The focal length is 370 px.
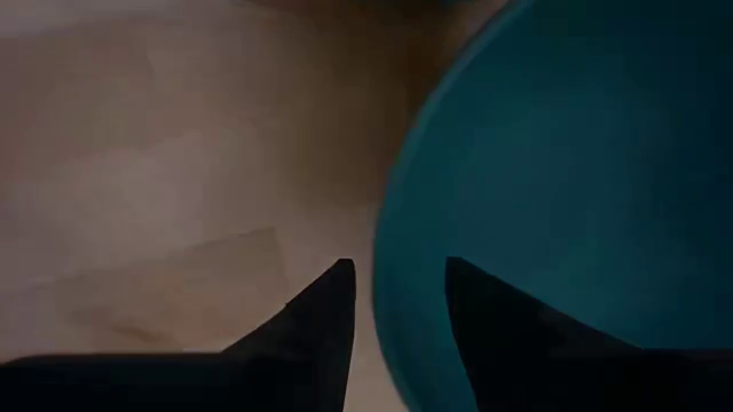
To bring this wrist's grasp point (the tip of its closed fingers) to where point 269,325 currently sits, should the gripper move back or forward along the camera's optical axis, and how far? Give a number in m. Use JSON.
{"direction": "back", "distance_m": 0.044}

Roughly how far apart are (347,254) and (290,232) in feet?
0.088

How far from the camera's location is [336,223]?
0.160 meters

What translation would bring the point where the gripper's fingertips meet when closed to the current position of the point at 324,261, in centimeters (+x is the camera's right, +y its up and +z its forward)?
(-3.0, -0.4, 5.4)

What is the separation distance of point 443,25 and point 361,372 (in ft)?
0.523

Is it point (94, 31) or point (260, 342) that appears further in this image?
point (94, 31)

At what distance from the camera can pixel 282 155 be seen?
0.150 metres

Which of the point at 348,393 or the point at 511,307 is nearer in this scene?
the point at 511,307

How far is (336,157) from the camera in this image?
153mm

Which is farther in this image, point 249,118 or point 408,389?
point 249,118

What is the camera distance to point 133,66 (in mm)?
136

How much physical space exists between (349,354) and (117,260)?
0.116m

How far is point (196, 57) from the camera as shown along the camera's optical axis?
0.452 ft

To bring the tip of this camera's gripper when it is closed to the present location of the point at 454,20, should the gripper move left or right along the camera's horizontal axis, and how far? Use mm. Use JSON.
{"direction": "right", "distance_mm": 24}

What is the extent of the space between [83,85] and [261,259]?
3.66 inches

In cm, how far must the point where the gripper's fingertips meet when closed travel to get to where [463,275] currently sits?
2.3

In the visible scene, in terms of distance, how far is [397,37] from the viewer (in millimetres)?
145

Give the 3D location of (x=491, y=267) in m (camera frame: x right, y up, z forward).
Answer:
(0.050, -0.024, 0.152)

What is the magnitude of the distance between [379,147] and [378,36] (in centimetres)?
4.3

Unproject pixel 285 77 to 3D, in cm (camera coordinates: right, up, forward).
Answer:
(-3.2, 5.1, 14.3)

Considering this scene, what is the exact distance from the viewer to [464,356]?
90 mm

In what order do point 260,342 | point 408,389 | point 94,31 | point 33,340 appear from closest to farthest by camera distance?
point 260,342, point 408,389, point 94,31, point 33,340

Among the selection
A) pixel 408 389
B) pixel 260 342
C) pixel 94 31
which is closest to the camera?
pixel 260 342

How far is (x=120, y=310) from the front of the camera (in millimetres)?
158

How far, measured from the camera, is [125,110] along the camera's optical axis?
0.139 meters

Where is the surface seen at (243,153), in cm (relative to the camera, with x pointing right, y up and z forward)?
(-5.0, 2.2, 14.8)

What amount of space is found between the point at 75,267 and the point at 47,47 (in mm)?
84
